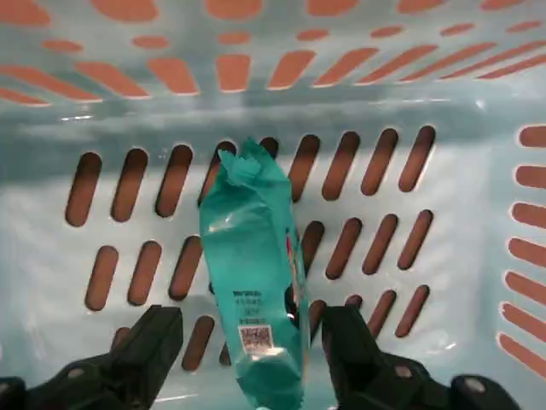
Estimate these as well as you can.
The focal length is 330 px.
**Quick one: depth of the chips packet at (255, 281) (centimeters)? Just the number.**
13.5

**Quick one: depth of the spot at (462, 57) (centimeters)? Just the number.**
11.4

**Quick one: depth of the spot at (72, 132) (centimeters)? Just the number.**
15.4

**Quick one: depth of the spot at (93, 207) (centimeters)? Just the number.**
16.3

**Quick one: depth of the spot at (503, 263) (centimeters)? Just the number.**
18.1

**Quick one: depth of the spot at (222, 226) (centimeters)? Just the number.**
13.2

